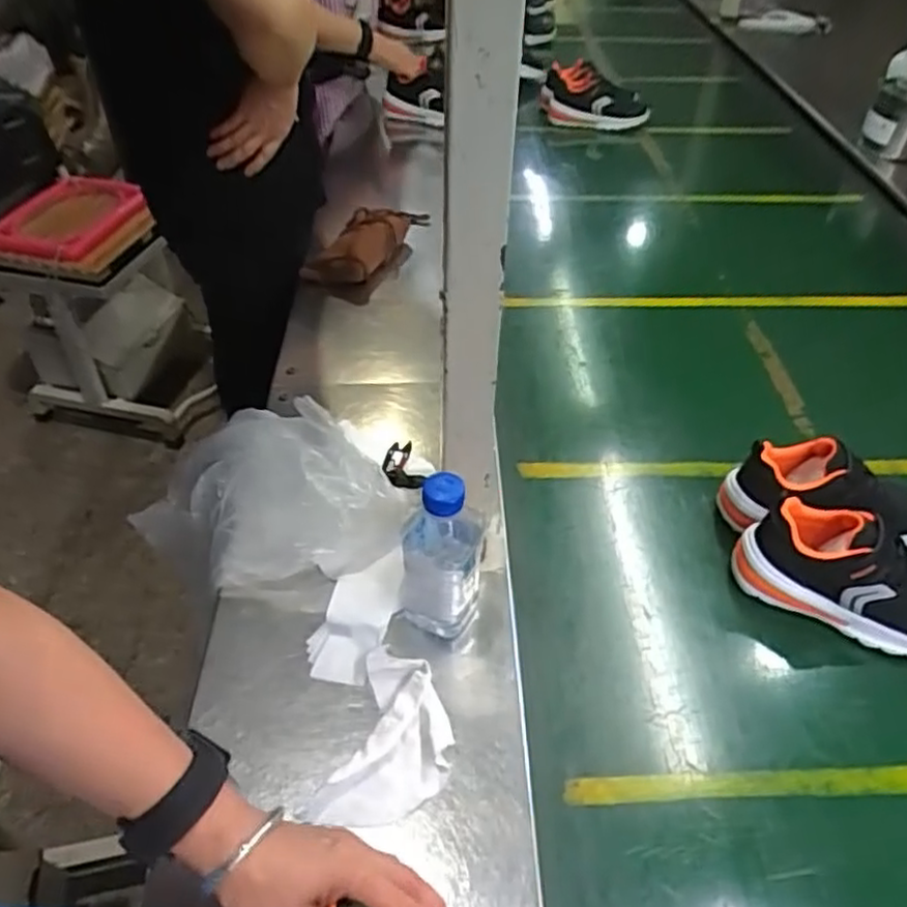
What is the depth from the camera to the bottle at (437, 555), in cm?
60.0
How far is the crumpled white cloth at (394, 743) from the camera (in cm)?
55.6
